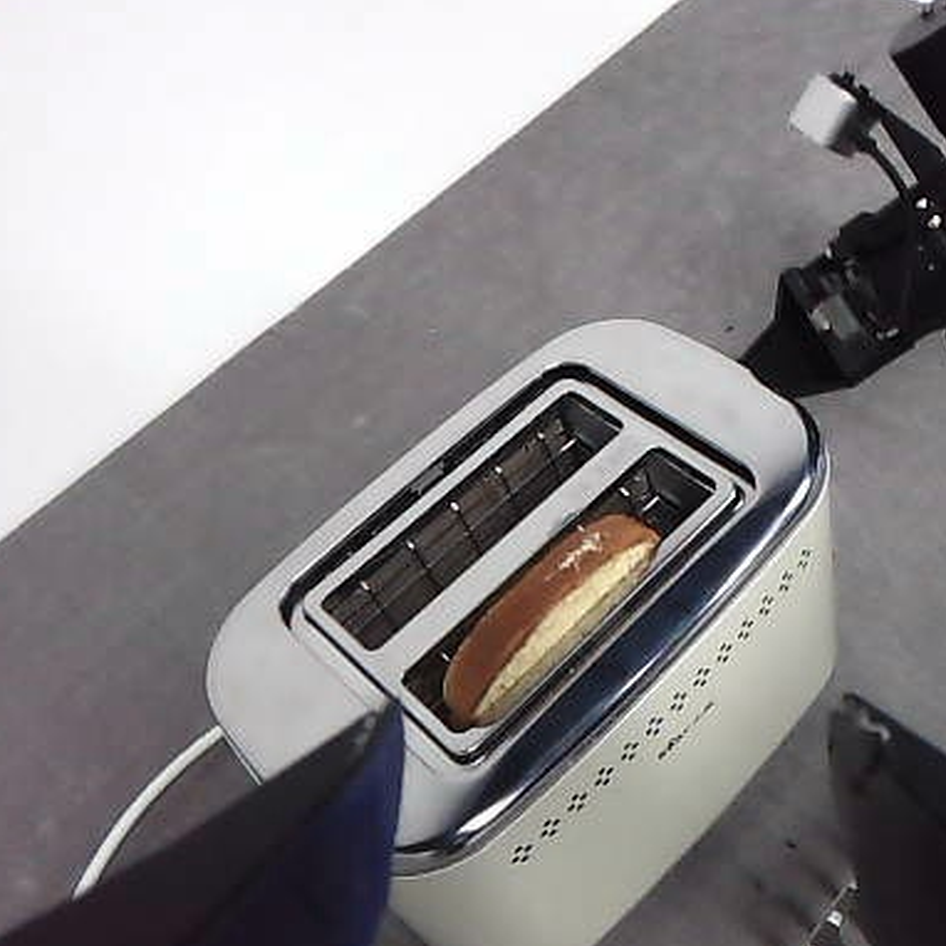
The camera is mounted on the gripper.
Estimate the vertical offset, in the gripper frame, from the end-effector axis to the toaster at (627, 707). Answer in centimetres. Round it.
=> 14 centimetres down.
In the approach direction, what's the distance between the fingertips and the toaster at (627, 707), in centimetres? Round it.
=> 24 centimetres.
